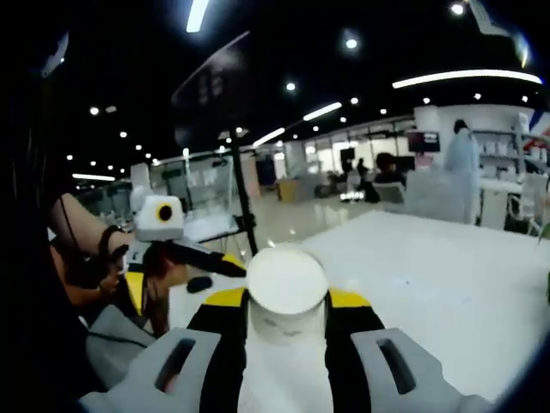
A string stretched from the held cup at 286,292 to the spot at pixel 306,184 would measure 5.465 meters.
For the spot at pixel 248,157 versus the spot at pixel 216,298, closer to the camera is the spot at pixel 216,298.
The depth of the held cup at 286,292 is 0.098 meters.
